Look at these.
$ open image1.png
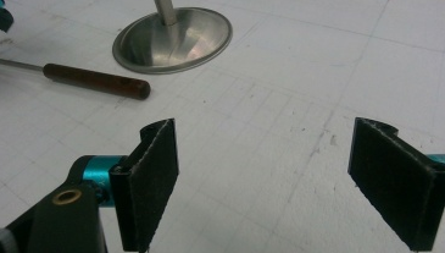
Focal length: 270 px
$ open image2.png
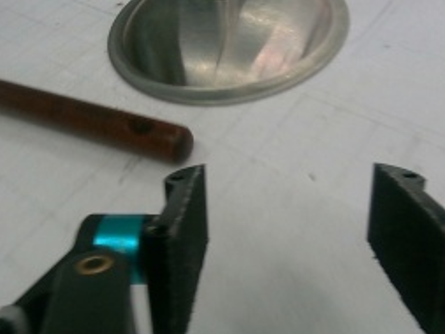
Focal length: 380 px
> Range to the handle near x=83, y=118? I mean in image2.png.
187 millimeters
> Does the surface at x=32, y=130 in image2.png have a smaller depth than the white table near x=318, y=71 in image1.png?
Yep
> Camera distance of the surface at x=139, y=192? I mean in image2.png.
173 millimeters
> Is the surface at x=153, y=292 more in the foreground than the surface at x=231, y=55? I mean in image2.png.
Yep
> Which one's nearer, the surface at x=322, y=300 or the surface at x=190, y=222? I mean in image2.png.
The surface at x=190, y=222
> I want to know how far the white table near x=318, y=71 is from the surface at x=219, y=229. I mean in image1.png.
181 millimeters
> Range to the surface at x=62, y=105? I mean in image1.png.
270 millimeters
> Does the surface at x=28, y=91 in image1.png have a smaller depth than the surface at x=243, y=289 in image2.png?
Nope
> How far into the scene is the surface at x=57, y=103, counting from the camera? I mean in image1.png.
274 millimeters
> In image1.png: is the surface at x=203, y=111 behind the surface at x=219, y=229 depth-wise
Yep
